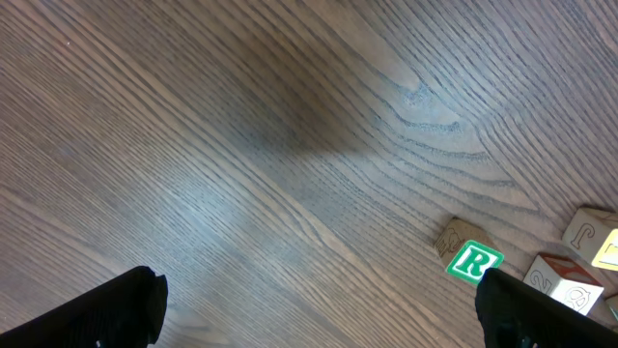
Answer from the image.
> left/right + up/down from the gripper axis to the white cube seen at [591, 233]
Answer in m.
0.193 metres right, then 0.057 metres down.
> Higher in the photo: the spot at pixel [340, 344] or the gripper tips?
The gripper tips.
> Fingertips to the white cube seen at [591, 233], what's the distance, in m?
Roughly 0.226 metres.
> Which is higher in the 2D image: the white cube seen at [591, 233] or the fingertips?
The white cube seen at [591, 233].
